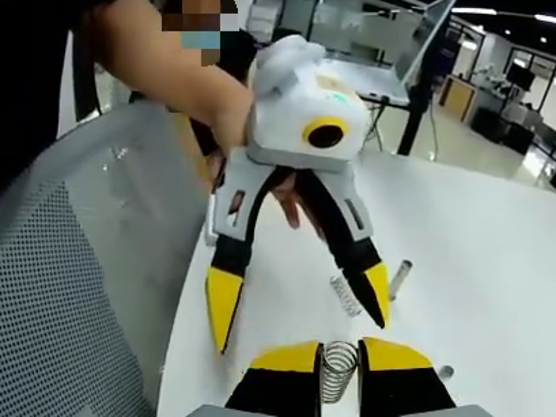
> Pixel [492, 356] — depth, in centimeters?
About 22.6 centimeters from the camera.
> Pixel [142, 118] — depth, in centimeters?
About 29.1 centimeters from the camera.
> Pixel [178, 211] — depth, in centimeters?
About 34.8 centimeters from the camera.
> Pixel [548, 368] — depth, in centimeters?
About 19.4 centimeters from the camera.
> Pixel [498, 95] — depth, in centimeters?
About 353.9 centimeters from the camera.
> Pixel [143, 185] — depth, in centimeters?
About 29.4 centimeters from the camera.
